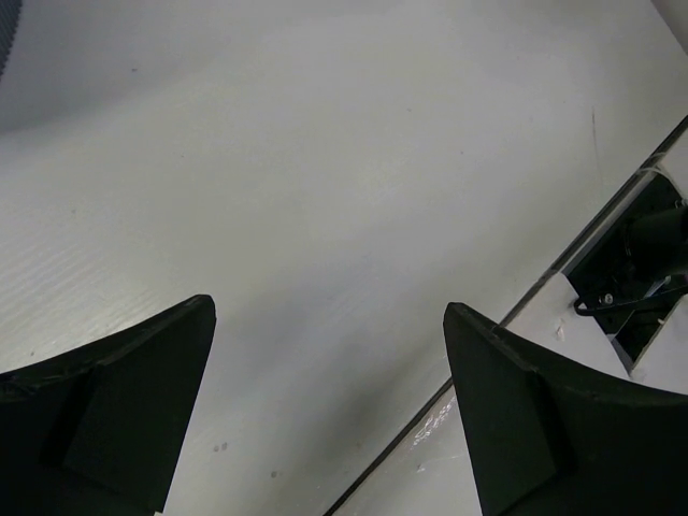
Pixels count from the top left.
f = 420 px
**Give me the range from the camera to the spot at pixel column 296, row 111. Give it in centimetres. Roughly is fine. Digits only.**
33

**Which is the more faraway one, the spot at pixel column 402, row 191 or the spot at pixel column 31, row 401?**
spot at pixel column 402, row 191

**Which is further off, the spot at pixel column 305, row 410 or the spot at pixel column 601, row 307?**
spot at pixel column 601, row 307

